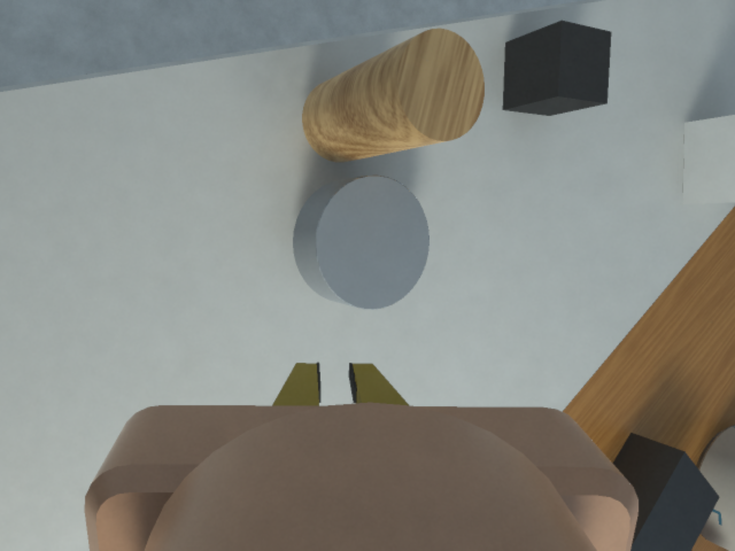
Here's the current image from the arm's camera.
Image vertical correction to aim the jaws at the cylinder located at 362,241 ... up
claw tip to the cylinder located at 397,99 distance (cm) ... 8.6
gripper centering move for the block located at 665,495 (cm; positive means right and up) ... 19.3, -12.8
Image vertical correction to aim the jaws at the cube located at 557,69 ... up
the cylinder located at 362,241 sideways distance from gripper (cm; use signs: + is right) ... 1.4
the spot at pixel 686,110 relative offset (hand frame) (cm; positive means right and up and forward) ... 22.5, 7.9, 19.6
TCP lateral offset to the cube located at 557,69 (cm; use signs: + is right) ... 10.4
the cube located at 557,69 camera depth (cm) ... 24.5
